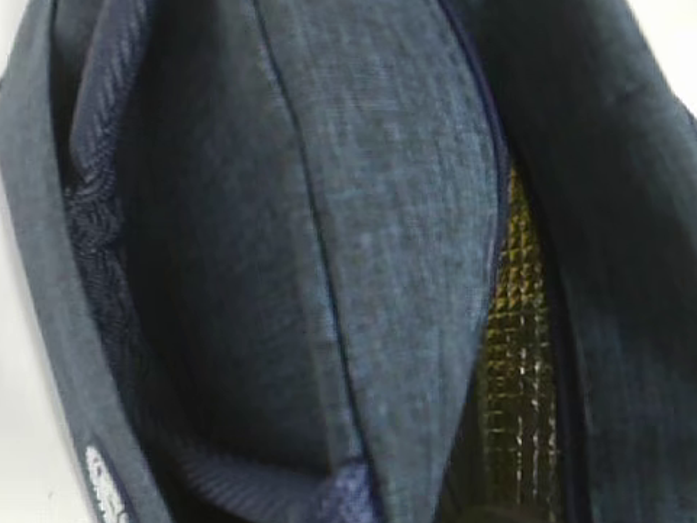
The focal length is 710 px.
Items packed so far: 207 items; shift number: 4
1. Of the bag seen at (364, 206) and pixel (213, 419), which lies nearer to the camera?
The bag seen at (364, 206).
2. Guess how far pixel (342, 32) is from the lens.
About 11.1cm.
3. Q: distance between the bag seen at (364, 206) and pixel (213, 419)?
About 6.8cm.
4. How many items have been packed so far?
So far, 207 items have been packed.
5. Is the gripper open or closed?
No gripper can be made out in this photo, so I can't tell.
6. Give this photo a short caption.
Close-up of a dark blue fabric bag
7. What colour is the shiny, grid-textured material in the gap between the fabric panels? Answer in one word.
Gold
